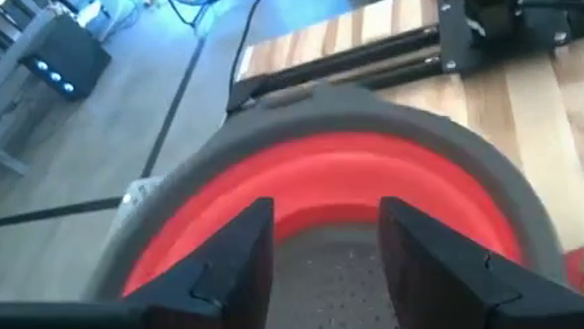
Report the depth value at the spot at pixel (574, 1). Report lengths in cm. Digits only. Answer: 41.3
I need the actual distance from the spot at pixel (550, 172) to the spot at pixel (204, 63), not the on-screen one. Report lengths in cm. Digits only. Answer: 239.4
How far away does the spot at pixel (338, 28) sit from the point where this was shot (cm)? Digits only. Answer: 64.6
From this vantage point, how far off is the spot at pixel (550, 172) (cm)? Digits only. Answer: 37.1
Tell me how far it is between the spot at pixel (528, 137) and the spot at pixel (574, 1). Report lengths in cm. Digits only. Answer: 14.8
